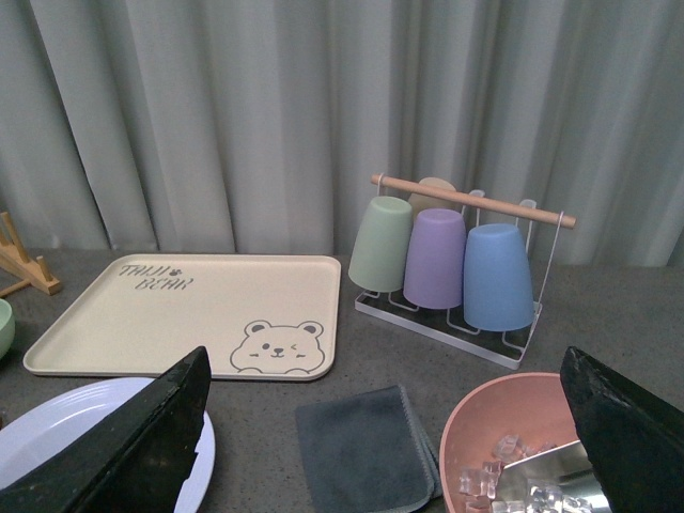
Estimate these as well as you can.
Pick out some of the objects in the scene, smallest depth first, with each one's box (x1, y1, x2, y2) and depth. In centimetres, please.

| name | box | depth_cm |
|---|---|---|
| clear ice cube | [460, 467, 486, 496] | 34.5 |
| pink bowl | [439, 373, 578, 513] | 34.6 |
| clear ice cube | [493, 435, 529, 464] | 37.1 |
| white plate | [0, 377, 215, 513] | 40.0 |
| dark gray cloth | [295, 386, 442, 513] | 40.4 |
| blue cup | [464, 223, 534, 331] | 45.9 |
| purple cup | [403, 208, 466, 310] | 50.1 |
| green bowl | [0, 299, 15, 358] | 52.6 |
| white cup drying rack | [355, 174, 576, 370] | 52.8 |
| green cup | [348, 196, 413, 293] | 53.3 |
| cream bear tray | [24, 254, 341, 380] | 60.1 |
| wooden rack | [0, 212, 62, 298] | 66.9 |

